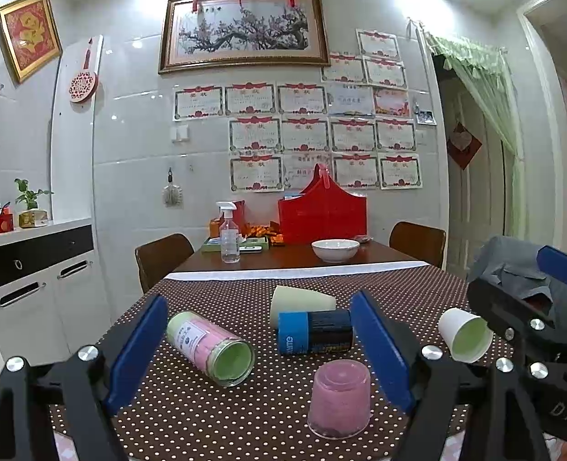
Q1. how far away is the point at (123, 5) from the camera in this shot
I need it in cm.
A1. 120

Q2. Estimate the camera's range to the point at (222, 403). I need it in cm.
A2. 29

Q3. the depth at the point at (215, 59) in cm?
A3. 134

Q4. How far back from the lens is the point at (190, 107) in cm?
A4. 137

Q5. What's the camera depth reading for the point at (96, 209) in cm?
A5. 139

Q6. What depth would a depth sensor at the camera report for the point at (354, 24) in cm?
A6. 138

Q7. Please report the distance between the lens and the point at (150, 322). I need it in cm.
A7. 9

